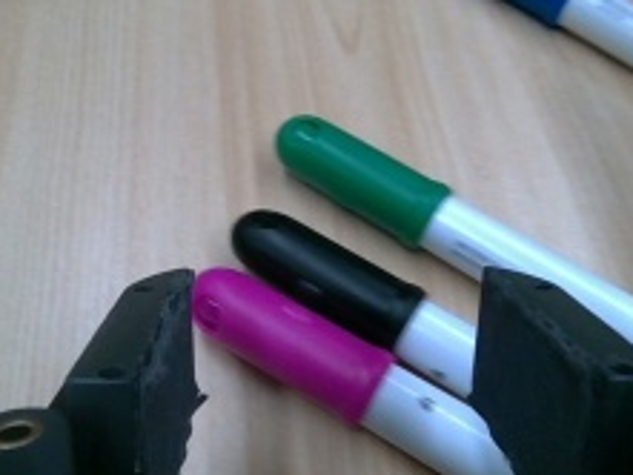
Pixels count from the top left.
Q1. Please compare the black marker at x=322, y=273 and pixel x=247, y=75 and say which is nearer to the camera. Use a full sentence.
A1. The black marker at x=322, y=273 and pixel x=247, y=75 differ in depth, and the closer of them is the black marker at x=322, y=273.

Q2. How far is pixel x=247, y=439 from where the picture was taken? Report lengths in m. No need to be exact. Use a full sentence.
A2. As far as I can tell, pixel x=247, y=439 is 0.13 m from the camera.

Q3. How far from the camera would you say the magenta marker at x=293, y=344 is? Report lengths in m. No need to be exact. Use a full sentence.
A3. From the viewpoint of this photo, the magenta marker at x=293, y=344 is 0.13 m away.

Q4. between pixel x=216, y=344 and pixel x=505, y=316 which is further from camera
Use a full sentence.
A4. When pixel x=216, y=344 and pixel x=505, y=316 are compared by camera distance, the farther is pixel x=216, y=344.

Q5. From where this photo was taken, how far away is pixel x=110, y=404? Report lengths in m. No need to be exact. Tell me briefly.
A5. Along the camera's viewing axis, pixel x=110, y=404 is 0.07 m out.

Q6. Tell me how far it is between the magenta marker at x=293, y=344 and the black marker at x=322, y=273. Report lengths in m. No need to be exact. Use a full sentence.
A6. Measured point to point, the magenta marker at x=293, y=344 and the black marker at x=322, y=273 are 0.02 m apart.

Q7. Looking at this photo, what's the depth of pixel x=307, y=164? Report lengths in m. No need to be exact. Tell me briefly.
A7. Measured from the camera, pixel x=307, y=164 is 0.16 m away.

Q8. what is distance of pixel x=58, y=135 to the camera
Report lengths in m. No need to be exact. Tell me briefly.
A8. Pixel x=58, y=135 lies at roughly 0.17 m from the camera.

